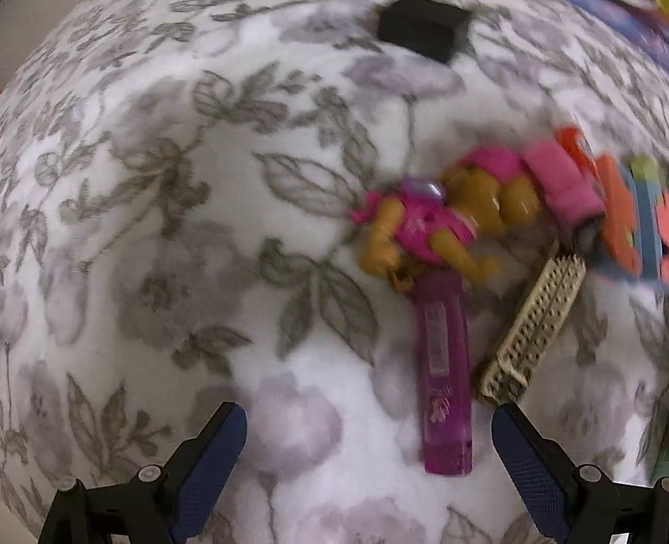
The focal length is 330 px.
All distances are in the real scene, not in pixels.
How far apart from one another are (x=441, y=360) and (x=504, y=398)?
3.0cm

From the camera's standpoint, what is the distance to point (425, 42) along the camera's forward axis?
0.157m

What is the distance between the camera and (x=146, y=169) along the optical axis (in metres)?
0.154

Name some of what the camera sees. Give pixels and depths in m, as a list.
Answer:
- purple stick [445, 377]: 0.112 m
- blanket [157, 271]: 0.139 m

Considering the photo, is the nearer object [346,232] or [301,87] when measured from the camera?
[346,232]

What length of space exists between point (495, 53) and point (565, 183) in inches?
5.86

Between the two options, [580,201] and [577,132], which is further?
[577,132]

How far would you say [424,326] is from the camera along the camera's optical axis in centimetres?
12.3

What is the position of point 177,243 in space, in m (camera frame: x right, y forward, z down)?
(-0.075, 0.142, -0.015)

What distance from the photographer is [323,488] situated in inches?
4.44

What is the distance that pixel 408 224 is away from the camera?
11.6 centimetres

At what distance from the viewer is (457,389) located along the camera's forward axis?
10.9 cm

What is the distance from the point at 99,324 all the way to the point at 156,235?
2.16 inches

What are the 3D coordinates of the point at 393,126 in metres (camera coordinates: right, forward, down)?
(0.028, 0.153, -0.075)

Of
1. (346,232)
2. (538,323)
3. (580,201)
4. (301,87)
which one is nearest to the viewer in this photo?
(580,201)

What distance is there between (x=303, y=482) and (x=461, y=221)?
0.398 ft

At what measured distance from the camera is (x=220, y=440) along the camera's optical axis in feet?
0.288

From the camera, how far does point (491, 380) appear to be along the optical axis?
10.8 cm
